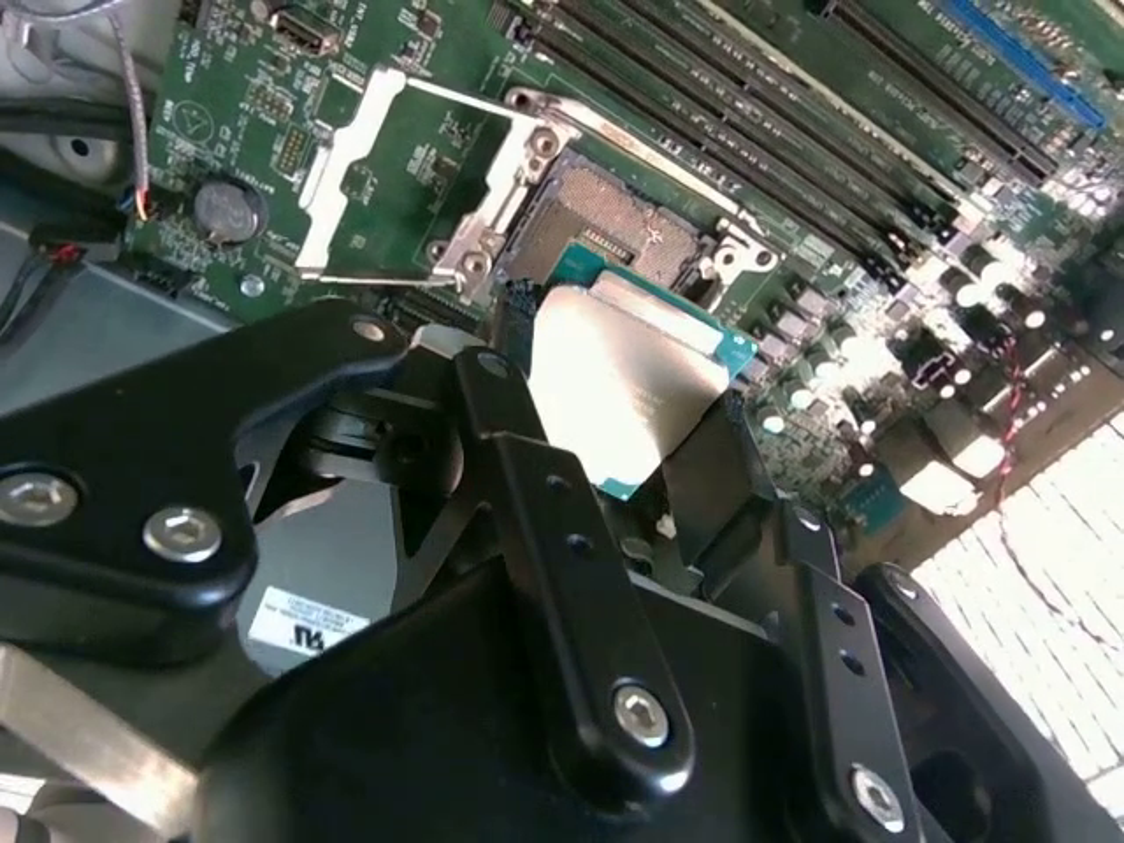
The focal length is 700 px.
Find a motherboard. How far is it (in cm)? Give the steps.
Pixel: (849, 194)
Endpoints: (134, 265), (1073, 265)
Apparent span = 1073 − 134 = 939 px
Physical span ≈ 32.1 cm
Depth = focal length × physical span ÷ apparent span = 700 × 32.1 ÷ 939 = 23.9 cm
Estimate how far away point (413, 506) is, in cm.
11.1
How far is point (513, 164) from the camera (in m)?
0.210
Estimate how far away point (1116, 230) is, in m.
0.226
